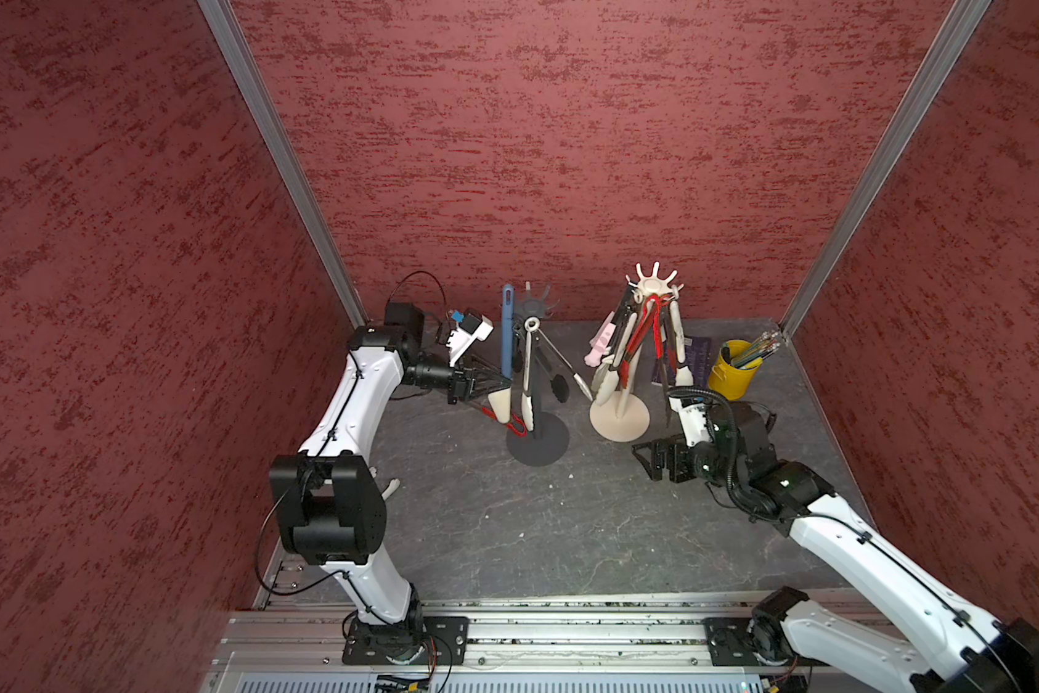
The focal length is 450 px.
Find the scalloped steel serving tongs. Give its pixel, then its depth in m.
(606, 375), 0.822 m
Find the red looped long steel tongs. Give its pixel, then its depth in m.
(660, 303), 0.718 m
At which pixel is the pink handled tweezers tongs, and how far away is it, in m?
(599, 345), 0.800 m
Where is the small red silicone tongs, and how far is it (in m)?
(655, 300), 0.704 m
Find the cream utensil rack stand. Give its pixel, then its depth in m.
(619, 417), 1.038 m
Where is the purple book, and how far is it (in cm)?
(699, 352), 116.0 cm
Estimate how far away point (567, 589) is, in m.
0.812
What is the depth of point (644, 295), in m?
0.723
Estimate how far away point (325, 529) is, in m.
0.481
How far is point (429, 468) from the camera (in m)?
0.962
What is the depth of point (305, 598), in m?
0.800
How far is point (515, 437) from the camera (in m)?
1.003
